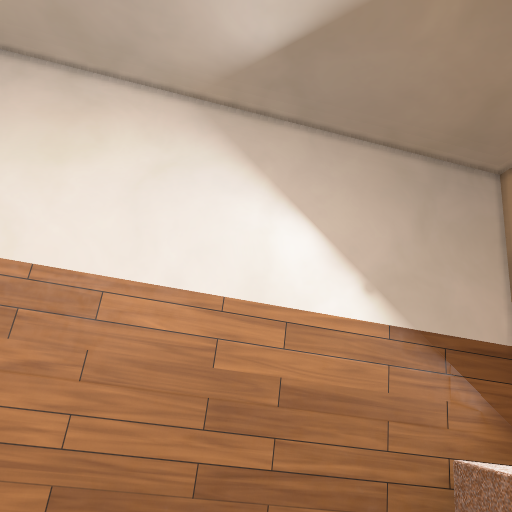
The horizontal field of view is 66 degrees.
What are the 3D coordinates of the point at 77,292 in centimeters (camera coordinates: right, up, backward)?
(-55.1, -11.3, -122.3)

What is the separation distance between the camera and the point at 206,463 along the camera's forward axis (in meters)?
1.157

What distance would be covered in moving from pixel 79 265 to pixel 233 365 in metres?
0.579

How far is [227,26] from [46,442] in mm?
1314

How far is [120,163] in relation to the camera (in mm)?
1383

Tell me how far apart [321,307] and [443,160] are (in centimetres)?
88.5

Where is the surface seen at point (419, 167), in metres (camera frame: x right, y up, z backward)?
(0.686, 0.371, -1.663)

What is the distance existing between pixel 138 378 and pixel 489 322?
1.285m

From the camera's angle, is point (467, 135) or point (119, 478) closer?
point (119, 478)

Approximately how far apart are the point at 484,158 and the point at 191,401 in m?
1.498

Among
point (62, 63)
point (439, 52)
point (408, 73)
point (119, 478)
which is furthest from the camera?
point (62, 63)

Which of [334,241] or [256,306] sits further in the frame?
[334,241]

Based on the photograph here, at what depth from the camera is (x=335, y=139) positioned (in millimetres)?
1614

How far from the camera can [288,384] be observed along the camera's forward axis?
1.276 metres

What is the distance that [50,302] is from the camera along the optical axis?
1.198m

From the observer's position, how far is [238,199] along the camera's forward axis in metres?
1.438

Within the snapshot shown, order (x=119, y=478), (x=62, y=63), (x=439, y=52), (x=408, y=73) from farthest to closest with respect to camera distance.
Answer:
(x=62, y=63)
(x=408, y=73)
(x=439, y=52)
(x=119, y=478)

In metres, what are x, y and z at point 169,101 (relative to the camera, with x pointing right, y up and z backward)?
(-0.327, 0.585, -1.501)

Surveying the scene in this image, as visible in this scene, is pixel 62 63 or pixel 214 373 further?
pixel 62 63

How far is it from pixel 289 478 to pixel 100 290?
2.669 ft

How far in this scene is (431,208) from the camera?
1612 millimetres

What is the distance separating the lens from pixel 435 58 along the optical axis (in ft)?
4.026

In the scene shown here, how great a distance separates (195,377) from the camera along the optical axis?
1.222 metres
